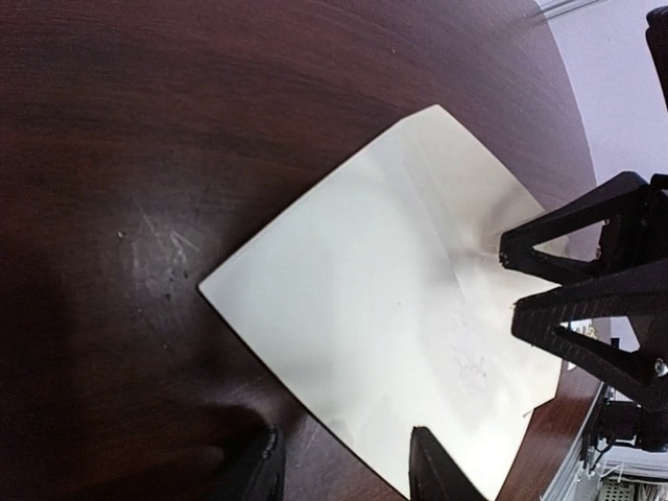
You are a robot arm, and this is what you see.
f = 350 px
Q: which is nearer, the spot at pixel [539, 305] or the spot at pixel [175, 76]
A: The spot at pixel [175, 76]
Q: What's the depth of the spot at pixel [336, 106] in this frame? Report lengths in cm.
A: 12.4 centimetres
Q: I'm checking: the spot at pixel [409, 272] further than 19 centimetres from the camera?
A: No
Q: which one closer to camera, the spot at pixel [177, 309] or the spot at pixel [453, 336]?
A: The spot at pixel [177, 309]
